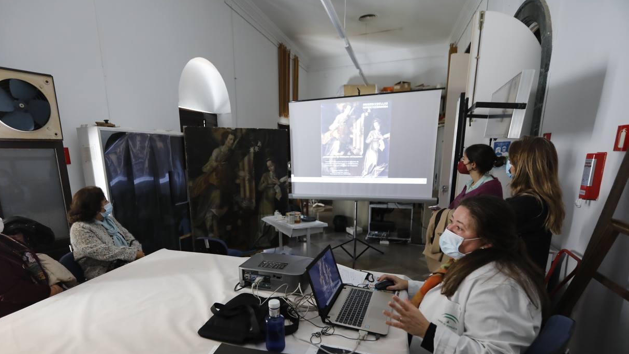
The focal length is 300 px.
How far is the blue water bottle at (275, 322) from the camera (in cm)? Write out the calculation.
Edge pixels: (275, 298), (275, 351)
Physical size ≈ 18.5 cm
Apparent size = 351 - 298 = 53 px
Depth = focal length * physical size / apparent size = 300 * 18.5 / 53 = 104.7 cm
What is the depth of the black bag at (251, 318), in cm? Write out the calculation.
Edge pixels: (209, 318), (297, 329)
Physical size ≈ 34.5 cm
Apparent size = sqrt((297 - 209)^2 + (329 - 318)^2) = 89 px
Depth = focal length * physical size / apparent size = 300 * 34.5 / 89 = 116.3 cm
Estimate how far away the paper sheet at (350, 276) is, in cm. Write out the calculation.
Edge pixels: (337, 265), (366, 274)
Physical size ≈ 17.1 cm
Apparent size = sqrt((366 - 337)^2 + (274 - 265)^2) = 30 px
Depth = focal length * physical size / apparent size = 300 * 17.1 / 30 = 171.0 cm
